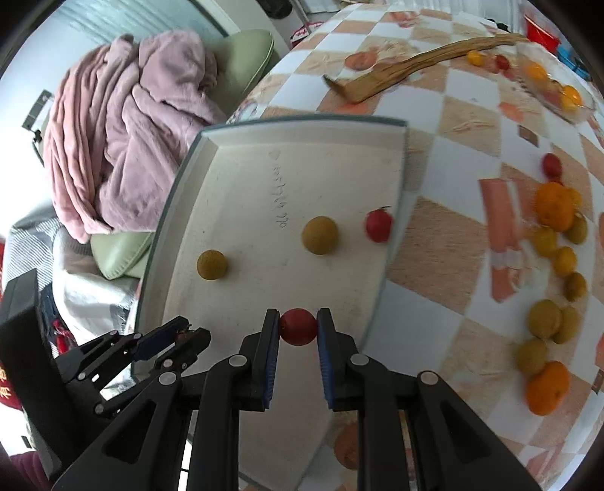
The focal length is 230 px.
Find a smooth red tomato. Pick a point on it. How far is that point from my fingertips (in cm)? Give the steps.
Where the fingertips would meet: at (298, 322), depth ≈ 12.9 cm
Smooth red tomato: at (298, 327), depth ≈ 11.0 cm
Ahead = object depth - fingertip depth = 11.0 - 12.9 = -1.9 cm
Right of the fingertips ≈ 0.0 cm
Down from the fingertips ≈ -0.3 cm
Distance = √(ahead² + right² + down²) = √((-1.9)² + 0.0² + (-0.3)²) = 1.9 cm
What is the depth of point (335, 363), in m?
0.076
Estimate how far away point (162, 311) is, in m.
0.225
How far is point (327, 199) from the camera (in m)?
0.174
